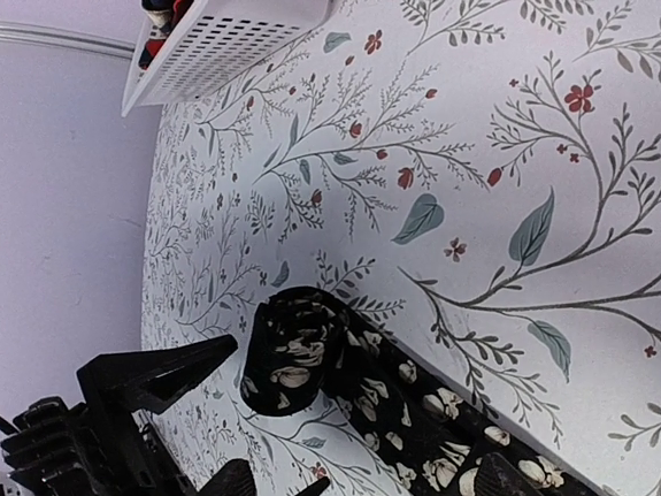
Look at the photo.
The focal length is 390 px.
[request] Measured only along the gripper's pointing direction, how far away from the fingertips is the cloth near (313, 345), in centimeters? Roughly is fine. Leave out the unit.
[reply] 10
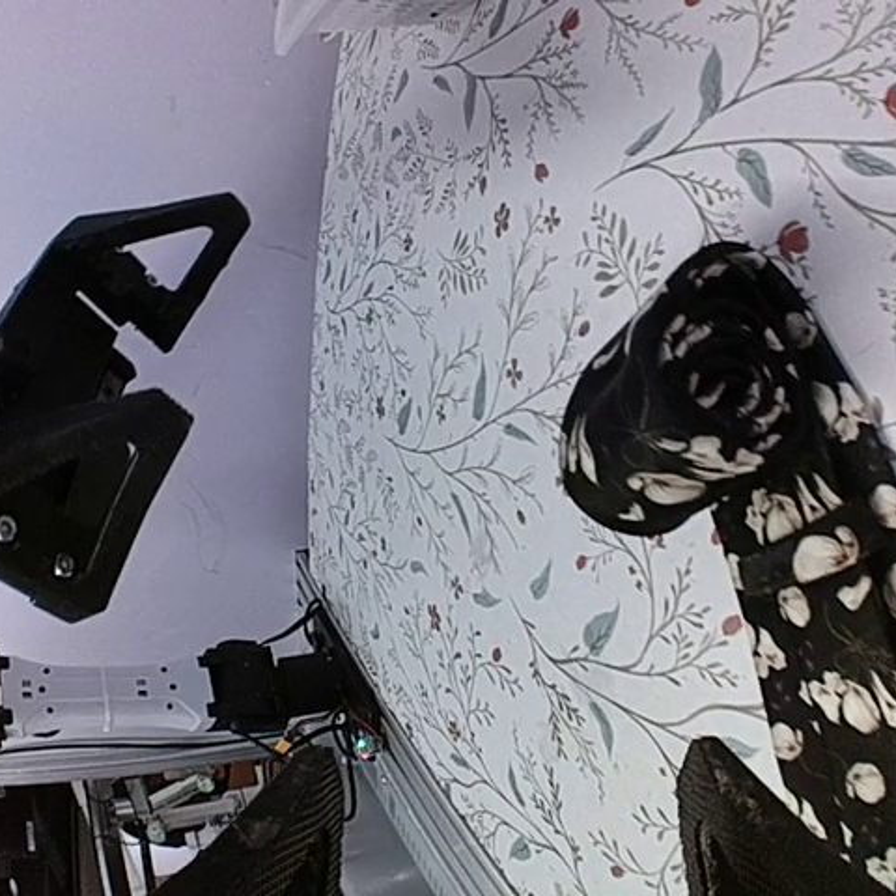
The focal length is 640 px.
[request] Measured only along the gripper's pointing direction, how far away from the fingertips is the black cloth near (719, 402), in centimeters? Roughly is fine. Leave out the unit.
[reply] 7
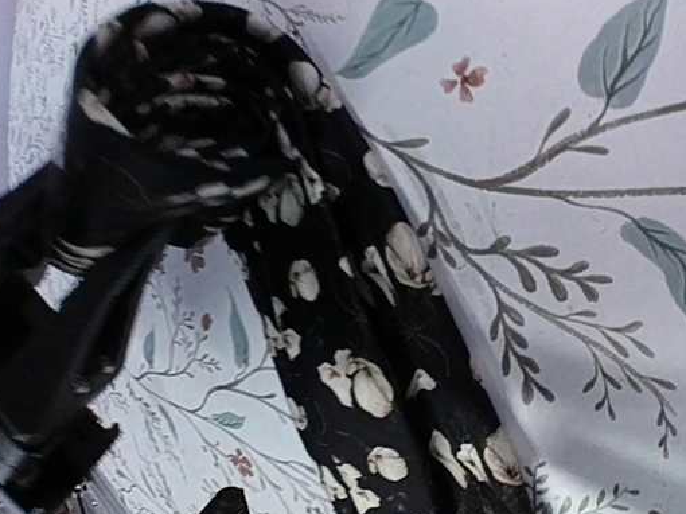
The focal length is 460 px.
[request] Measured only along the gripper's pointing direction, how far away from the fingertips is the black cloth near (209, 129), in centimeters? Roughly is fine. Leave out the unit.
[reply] 6
